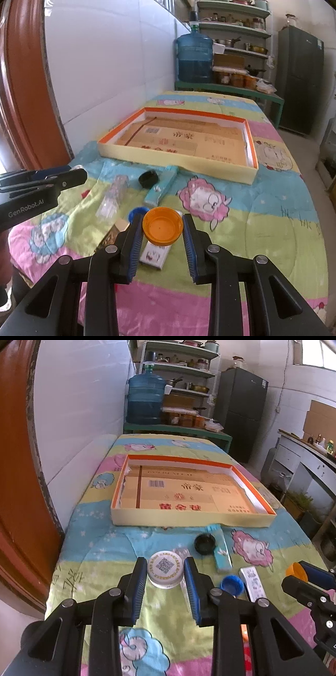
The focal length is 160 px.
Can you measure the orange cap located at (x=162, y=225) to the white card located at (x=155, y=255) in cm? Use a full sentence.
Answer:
The real-world distance between the orange cap located at (x=162, y=225) and the white card located at (x=155, y=255) is approximately 6.4cm.
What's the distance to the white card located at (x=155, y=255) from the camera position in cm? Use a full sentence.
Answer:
From where the picture was taken, the white card located at (x=155, y=255) is about 14.8cm away.
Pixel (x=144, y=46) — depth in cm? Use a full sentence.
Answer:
From the lens, pixel (x=144, y=46) is about 53.3cm away.
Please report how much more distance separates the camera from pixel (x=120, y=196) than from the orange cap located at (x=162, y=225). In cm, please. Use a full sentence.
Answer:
From the viewpoint, pixel (x=120, y=196) is farther than the orange cap located at (x=162, y=225) by approximately 10.8cm.
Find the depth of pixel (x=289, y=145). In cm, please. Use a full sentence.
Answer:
From the lens, pixel (x=289, y=145) is about 138.1cm away.
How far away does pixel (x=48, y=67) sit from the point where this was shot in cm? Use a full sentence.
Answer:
Pixel (x=48, y=67) sits 20.2cm from the camera.
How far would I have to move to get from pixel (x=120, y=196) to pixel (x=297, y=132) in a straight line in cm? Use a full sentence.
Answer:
The segment joining pixel (x=120, y=196) and pixel (x=297, y=132) has a length of 240.4cm.
